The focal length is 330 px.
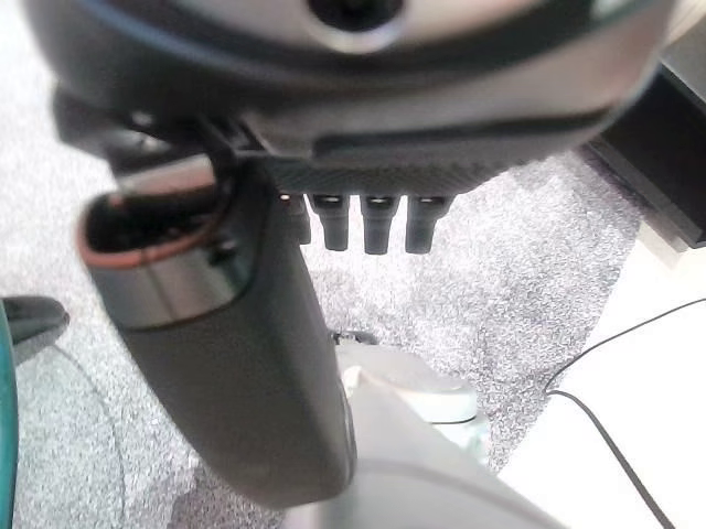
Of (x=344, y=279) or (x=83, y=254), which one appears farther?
(x=344, y=279)

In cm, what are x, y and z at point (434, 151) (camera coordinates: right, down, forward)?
(1.4, -2.1, 5.6)

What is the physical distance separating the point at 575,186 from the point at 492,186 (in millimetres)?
181

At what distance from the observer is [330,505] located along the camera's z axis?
102 mm

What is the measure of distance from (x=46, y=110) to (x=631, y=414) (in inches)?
47.49

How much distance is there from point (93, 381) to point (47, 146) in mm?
415

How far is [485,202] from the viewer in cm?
63.4

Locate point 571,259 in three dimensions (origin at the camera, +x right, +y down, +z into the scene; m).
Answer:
(0.432, -0.025, 0.640)

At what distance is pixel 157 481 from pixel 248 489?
0.560 metres

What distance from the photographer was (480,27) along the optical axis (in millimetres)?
43

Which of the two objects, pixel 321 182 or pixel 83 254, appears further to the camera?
pixel 321 182

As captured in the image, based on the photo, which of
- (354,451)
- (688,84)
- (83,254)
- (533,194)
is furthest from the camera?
(533,194)

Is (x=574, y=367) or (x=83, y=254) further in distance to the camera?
(x=574, y=367)

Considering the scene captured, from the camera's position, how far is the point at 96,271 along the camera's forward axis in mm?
49

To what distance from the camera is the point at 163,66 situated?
1.74 inches

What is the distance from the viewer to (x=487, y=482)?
4.47 inches

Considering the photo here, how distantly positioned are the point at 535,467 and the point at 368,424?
0.582 m

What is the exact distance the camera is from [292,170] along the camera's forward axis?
67 millimetres

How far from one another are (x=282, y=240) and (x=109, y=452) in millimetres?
629

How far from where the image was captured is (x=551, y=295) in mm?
622

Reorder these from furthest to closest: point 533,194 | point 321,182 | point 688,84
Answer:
point 533,194 → point 688,84 → point 321,182

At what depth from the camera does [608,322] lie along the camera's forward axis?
24.78 inches

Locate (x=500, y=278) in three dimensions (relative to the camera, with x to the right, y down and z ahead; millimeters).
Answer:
(279, 11, 613)
